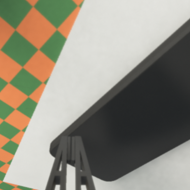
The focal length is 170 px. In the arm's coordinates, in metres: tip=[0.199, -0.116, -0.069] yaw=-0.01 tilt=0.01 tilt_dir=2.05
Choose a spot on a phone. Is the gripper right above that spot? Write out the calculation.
Phone: pixel (149, 105)
Spot straight below the gripper: (71, 121)
Error right in the image ≈ 0.048 m
Error up in the image ≈ 0.022 m
Image right, in the arm's axes = (cos(yaw), sin(yaw)) = (cos(-0.01), sin(-0.01)) = (1.000, -0.010)
Image up, in the arm's axes = (-sin(yaw), cos(yaw)) = (0.010, 1.000)
Move = error right · image right + error up · image up = 0.048 · (1.000, -0.010) + 0.022 · (0.010, 1.000) = (0.048, 0.022) m
Goal = tip + move = (0.199, -0.116) + (0.048, 0.022) = (0.247, -0.094) m
Distance to move = √(0.048² + 0.022²) = 0.053 m
Lined up (within 0.02 m)? 0.053 ≥ 0.02, so no
